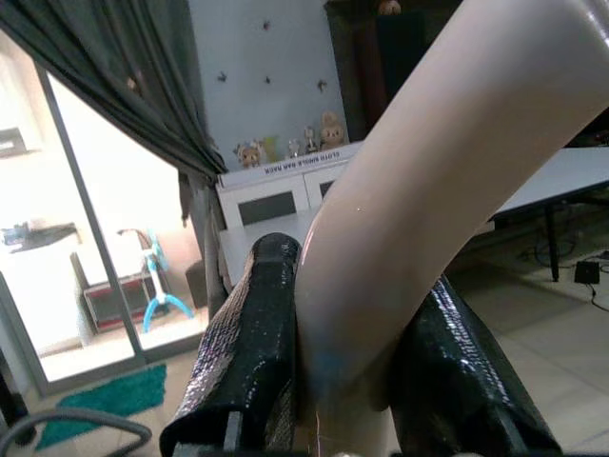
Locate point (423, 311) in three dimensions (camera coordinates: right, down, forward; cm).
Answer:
(2.0, 1.5, 6.3)

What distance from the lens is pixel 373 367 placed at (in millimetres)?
65

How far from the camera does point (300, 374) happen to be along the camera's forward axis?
6.6 centimetres

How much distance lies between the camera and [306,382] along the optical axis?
0.066 m

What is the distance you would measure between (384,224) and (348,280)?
0.034ft

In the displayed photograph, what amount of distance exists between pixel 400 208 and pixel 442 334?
0.064ft

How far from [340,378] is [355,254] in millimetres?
22

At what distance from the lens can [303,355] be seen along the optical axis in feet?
0.212

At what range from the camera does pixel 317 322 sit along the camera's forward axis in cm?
6.3

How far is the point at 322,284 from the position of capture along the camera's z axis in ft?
0.204

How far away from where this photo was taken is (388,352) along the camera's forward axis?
0.211 feet

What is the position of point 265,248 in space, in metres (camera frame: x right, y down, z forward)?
(-0.008, 0.005, 0.078)

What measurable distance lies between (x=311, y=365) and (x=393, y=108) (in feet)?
0.144

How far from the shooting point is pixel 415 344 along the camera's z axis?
0.060 meters

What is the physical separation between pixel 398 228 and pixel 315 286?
0.016 meters

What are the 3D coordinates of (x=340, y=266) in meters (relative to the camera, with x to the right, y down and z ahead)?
(0.006, 0.007, 0.060)

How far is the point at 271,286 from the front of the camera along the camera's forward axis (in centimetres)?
6.5
